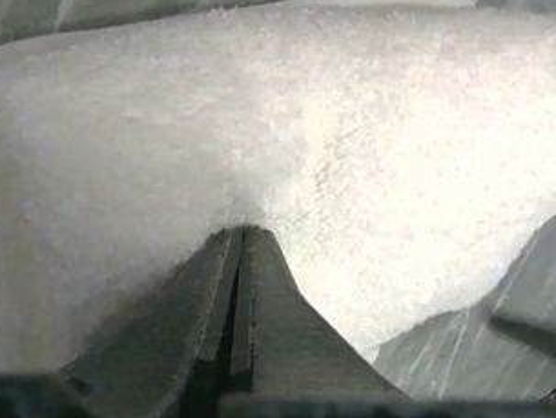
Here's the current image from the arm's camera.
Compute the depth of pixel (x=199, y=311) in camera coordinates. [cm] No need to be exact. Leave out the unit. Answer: 10
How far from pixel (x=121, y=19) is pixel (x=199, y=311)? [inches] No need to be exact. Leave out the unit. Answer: 3
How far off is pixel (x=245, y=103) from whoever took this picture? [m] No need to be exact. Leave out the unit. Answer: 0.13
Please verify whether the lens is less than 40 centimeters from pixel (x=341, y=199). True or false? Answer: True
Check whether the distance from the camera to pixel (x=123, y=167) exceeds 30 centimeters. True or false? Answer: False
